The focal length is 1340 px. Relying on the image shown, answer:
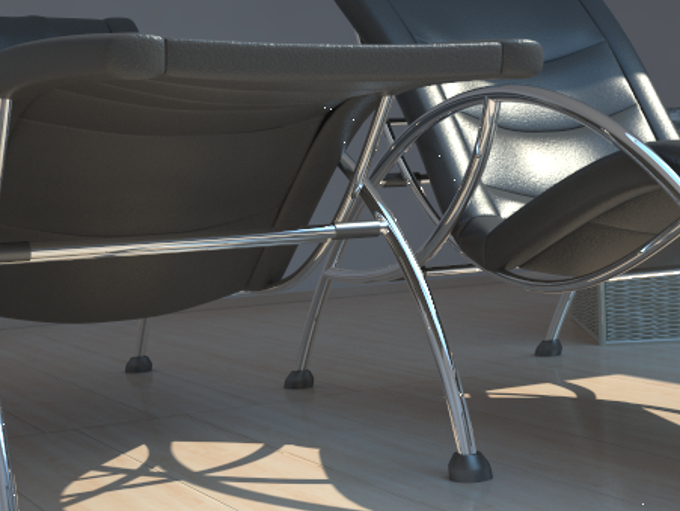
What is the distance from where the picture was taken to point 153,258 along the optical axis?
2511 mm

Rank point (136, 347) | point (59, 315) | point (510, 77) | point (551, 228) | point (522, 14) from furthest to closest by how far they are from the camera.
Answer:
point (136, 347)
point (522, 14)
point (59, 315)
point (551, 228)
point (510, 77)

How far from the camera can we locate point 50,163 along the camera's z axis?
2227 mm

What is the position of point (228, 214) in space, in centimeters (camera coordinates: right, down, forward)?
(-21, -7, 250)

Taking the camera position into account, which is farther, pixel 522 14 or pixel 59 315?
pixel 522 14

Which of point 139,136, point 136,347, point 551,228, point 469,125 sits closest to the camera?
point 139,136

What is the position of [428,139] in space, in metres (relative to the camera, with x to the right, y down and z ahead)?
(0.19, -0.24, 2.78)

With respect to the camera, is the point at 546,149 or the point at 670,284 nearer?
the point at 546,149

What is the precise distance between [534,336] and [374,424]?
4.67 ft

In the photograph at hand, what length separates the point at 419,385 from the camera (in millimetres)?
3256

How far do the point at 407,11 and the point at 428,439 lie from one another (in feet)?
3.29

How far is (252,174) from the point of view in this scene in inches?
95.1

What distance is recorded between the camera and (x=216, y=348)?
4.18 meters

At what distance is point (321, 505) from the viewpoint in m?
2.10

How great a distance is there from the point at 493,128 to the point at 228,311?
9.99ft

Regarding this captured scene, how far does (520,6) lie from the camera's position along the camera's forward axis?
10.5ft

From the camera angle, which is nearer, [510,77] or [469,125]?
[510,77]

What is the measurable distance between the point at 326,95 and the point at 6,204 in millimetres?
696

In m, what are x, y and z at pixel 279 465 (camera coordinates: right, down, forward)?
(-0.11, 0.38, 2.42)

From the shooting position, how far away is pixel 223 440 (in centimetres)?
268

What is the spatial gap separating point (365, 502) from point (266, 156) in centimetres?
66

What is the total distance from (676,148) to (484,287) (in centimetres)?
388

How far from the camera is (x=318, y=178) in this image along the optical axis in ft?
8.31
